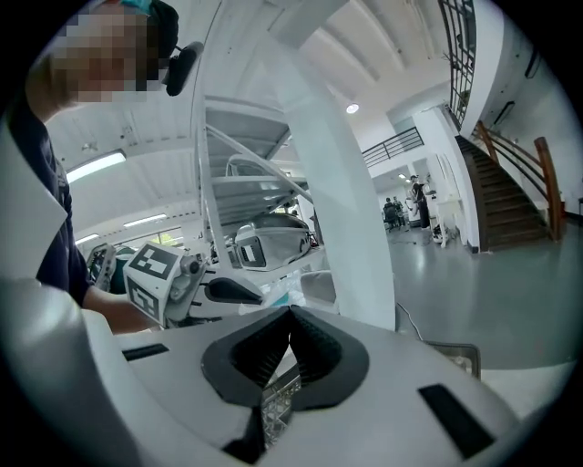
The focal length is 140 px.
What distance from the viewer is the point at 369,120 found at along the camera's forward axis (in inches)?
153.61

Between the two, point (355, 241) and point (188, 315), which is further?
point (355, 241)

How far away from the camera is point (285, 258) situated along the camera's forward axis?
1.995ft

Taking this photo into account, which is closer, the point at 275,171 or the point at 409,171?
the point at 275,171

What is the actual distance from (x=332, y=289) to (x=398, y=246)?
7.756 feet

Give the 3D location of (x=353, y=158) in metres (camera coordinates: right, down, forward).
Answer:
(0.267, -0.341, 0.537)

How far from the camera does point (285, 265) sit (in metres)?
0.589

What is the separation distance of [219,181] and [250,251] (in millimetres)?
326

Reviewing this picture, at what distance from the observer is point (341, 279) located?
1.997 ft

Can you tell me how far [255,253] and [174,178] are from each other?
2775mm

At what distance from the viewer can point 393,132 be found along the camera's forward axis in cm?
350.3

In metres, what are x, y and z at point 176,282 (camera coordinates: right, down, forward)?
(-0.150, 0.060, 0.139)

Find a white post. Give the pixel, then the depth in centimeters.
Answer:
(346, 183), 49.6 centimeters

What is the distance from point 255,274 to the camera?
53.6 cm

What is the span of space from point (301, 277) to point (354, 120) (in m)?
6.167

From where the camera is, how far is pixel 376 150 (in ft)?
13.641

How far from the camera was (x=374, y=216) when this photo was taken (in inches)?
22.39

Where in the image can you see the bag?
(281, 295)

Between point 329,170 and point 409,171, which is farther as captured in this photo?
point 409,171
